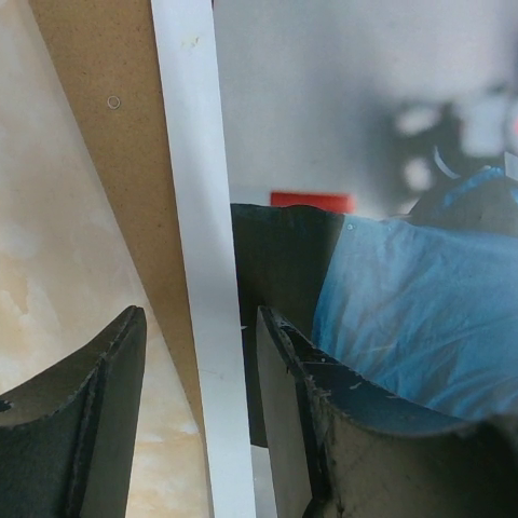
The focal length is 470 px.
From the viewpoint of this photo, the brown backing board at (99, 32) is 0.13 m away.
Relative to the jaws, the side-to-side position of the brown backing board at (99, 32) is 0.03 m to the left.
